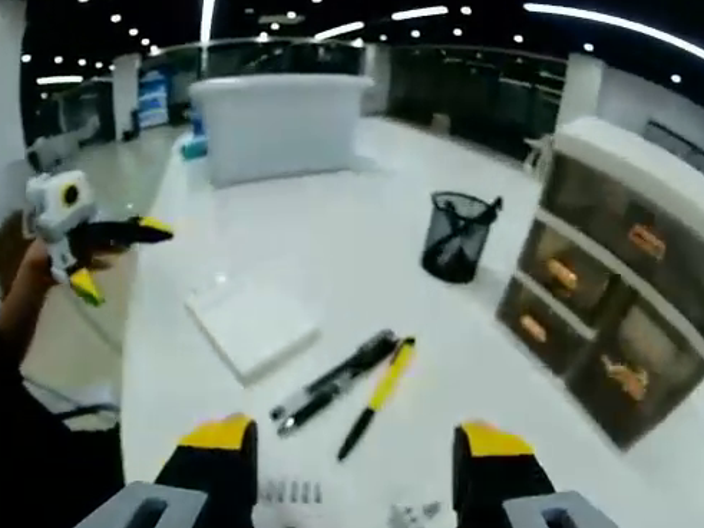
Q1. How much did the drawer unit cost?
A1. The photo can't tell me that.

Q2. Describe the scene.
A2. A white table holds some pens, a flat white square item, a black mesh holder and a drawer unit with dark see-through fronts, with a large white bin further back. Gripper fingers with yellow tips reach in from the bottom, and another gripper is held up at the left. Behind the table is a large indoor space with a dark ceiling and bright lights.

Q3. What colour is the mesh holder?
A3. Black.

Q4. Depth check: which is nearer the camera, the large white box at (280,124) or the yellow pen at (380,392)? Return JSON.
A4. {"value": "yellow pen"}

